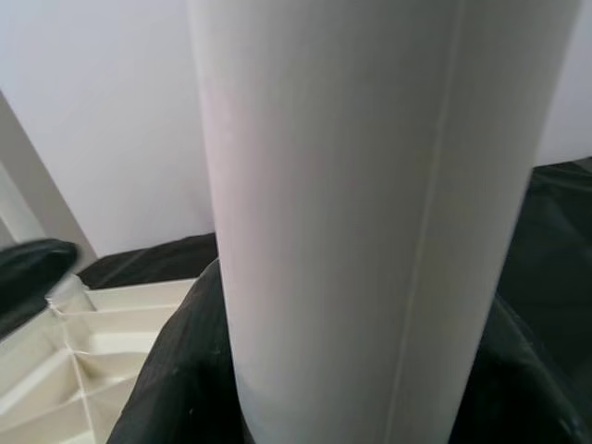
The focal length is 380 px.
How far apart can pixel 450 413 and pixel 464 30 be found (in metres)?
0.06

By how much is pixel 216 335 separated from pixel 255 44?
43 millimetres

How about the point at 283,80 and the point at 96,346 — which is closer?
the point at 283,80

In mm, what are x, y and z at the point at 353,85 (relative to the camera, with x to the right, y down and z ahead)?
(7, -15, 42)

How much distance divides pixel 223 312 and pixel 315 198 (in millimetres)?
29

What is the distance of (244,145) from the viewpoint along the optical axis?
4.9 centimetres

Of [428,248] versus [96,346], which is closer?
[428,248]

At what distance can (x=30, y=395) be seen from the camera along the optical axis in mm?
329

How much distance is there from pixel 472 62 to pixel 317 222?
26mm

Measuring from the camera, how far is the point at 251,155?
0.05 metres

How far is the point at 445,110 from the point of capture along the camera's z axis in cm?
4.4

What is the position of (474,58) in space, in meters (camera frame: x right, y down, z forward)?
(0.020, -0.018, 0.042)

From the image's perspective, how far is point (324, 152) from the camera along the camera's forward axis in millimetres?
46

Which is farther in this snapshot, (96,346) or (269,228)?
(96,346)

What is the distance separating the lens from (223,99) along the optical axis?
0.164 ft

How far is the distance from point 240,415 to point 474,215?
49mm

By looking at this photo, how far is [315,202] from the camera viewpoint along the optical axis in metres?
0.05

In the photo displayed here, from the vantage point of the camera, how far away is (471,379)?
61mm

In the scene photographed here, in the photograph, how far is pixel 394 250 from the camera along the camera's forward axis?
5.0cm

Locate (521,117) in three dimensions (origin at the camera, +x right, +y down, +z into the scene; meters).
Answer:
(0.029, -0.013, 0.047)

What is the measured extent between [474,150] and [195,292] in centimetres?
5.1
